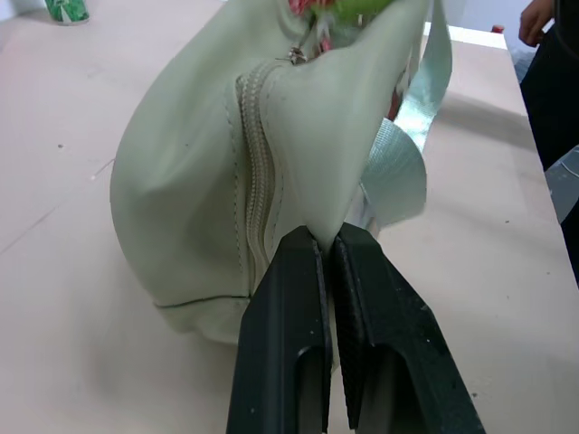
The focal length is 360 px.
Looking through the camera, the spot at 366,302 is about 6 cm away.
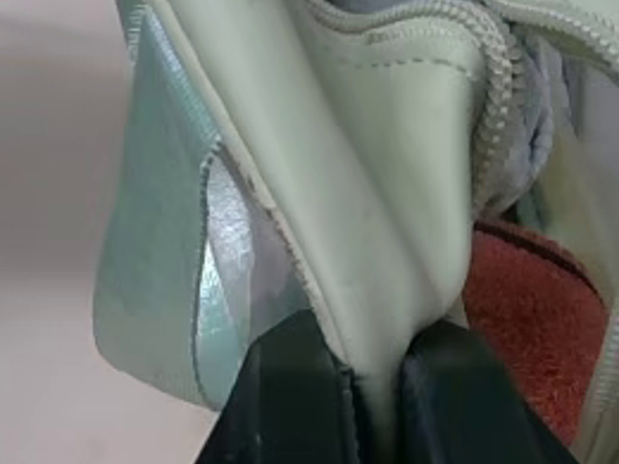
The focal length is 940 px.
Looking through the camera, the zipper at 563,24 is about 10 cm away.
